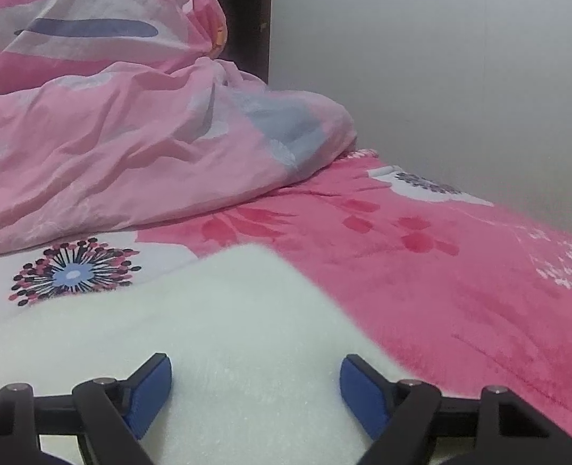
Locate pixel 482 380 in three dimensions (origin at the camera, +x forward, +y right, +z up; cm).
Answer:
(23.9, 14.0, -10.0)

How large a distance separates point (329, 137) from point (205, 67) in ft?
0.834

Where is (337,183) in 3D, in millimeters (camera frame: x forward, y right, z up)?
(642, 84, 81)

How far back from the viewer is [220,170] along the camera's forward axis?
534 millimetres

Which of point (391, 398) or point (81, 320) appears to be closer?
point (391, 398)

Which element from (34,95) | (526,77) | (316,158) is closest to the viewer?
(34,95)

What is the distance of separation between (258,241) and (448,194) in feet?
1.200

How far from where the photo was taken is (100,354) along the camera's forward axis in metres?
0.171

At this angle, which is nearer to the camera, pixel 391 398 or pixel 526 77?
pixel 391 398

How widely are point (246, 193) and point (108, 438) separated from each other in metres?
0.478

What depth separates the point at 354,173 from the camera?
684mm

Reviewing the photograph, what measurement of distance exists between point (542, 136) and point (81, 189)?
4.331 feet

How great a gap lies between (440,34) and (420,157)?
493 millimetres

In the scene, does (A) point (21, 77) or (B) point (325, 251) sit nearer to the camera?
(B) point (325, 251)

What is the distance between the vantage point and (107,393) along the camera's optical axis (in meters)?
0.090

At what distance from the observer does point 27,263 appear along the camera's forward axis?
0.351 meters

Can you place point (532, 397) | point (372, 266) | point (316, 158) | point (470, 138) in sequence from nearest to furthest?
point (532, 397), point (372, 266), point (316, 158), point (470, 138)

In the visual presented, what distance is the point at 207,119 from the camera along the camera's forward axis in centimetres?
55.9

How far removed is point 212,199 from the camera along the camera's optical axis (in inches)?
19.59

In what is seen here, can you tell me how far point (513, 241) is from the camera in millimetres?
458

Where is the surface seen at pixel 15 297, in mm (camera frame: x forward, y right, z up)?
(297, -246, -55)

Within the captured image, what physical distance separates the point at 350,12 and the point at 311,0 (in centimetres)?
26.0

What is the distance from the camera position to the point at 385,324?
30.0 centimetres
